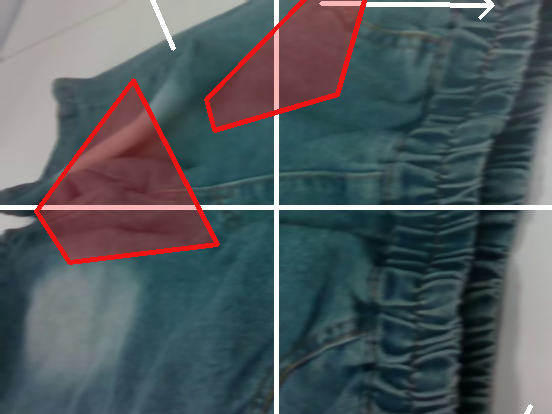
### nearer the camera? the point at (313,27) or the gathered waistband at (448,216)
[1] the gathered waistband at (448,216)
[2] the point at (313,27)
[1] the gathered waistband at (448,216)

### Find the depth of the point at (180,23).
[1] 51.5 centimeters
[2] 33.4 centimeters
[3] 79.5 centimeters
[1] 51.5 centimeters

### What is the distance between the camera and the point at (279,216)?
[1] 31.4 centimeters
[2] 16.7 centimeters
[1] 31.4 centimeters

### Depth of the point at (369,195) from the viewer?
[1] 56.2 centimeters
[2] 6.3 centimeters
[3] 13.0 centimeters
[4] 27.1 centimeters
[4] 27.1 centimeters

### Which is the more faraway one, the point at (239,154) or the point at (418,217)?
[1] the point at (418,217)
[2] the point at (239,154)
[2] the point at (239,154)

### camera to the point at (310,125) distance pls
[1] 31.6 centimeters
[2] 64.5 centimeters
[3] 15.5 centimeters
[1] 31.6 centimeters

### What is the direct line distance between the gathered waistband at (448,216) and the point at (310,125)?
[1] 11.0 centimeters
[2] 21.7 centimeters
[1] 11.0 centimeters

